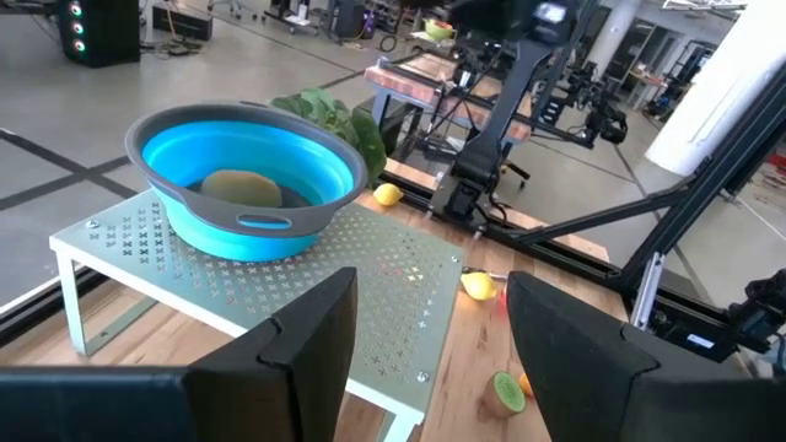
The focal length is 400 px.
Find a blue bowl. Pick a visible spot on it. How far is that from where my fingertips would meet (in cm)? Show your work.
Where the fingertips would meet: at (432, 293), depth: about 11.0 cm
Blue bowl: at (194, 140), depth: about 38.9 cm
Ahead = object depth - fingertip depth = 38.9 - 11.0 = 27.9 cm
Right of the fingertips: about -20.8 cm
Down from the fingertips: about -10.2 cm
Straight-line distance = sqrt(ahead^2 + right^2 + down^2) = sqrt(27.9^2 + (-20.8)^2 + (-10.2)^2) = 36.3 cm
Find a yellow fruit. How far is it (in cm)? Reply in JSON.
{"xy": [388, 194], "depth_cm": 78.0}
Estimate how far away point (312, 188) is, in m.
0.424
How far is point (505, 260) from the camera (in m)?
0.766
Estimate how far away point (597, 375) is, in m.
0.067
